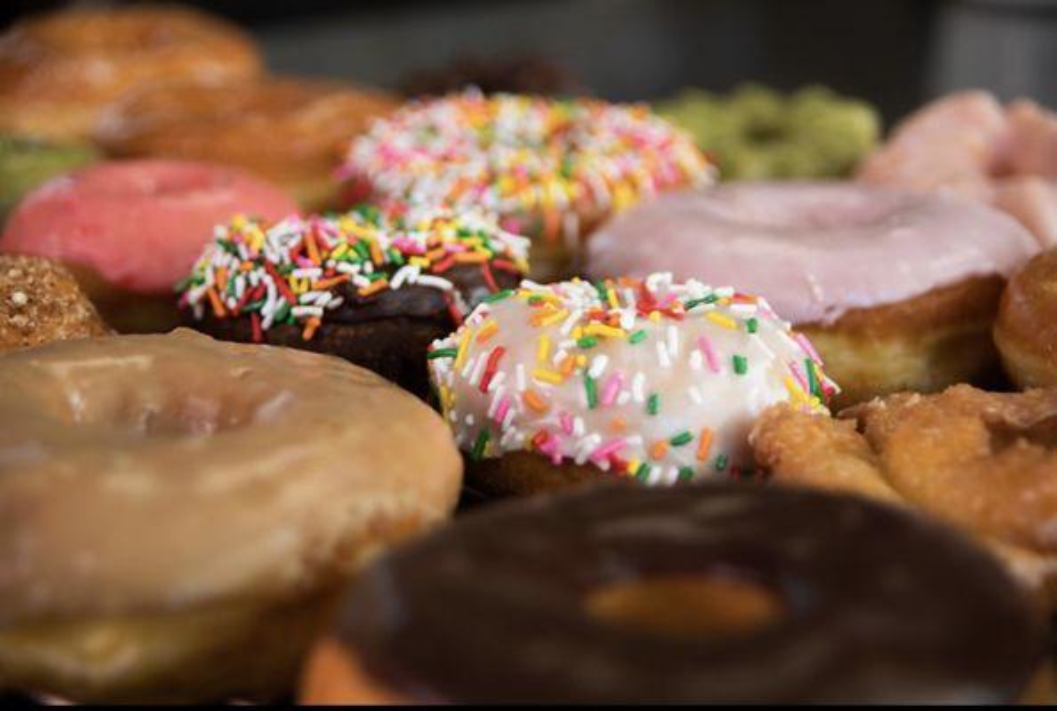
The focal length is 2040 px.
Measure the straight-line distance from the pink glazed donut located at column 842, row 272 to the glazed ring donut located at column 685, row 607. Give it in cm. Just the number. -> 14.1
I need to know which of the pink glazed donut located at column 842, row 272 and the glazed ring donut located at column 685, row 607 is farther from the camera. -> pink glazed donut
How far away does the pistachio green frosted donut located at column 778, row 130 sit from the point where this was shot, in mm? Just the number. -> 592
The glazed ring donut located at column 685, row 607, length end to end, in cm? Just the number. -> 9.8
